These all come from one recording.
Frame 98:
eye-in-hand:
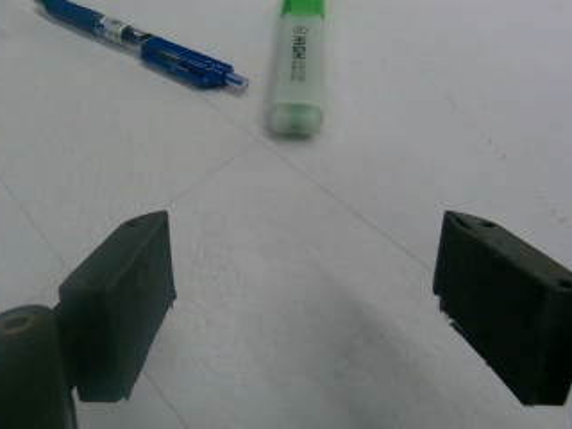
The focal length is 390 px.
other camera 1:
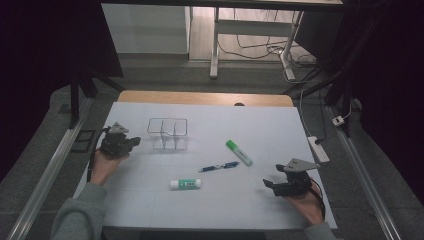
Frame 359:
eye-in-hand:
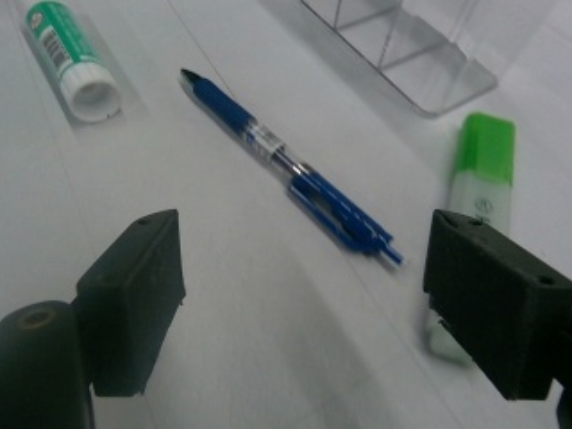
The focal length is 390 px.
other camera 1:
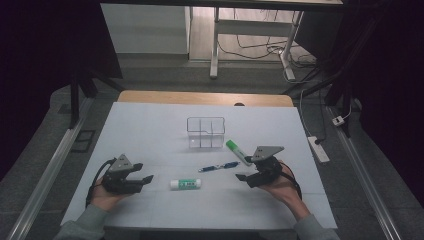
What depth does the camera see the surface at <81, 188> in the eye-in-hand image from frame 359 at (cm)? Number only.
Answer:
17
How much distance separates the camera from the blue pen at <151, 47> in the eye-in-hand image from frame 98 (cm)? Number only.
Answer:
19
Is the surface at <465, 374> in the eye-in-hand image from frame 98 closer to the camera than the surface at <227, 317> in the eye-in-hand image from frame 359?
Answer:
Yes
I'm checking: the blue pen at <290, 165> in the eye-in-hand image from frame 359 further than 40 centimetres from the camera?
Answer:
No
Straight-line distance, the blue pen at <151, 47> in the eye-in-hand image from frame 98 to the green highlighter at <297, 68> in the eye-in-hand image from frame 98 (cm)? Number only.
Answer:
8
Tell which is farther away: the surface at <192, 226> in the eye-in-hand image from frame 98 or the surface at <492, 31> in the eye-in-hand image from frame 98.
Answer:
surface at <492, 31> in the eye-in-hand image from frame 98
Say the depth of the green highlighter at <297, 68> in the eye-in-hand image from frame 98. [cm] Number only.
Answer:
18
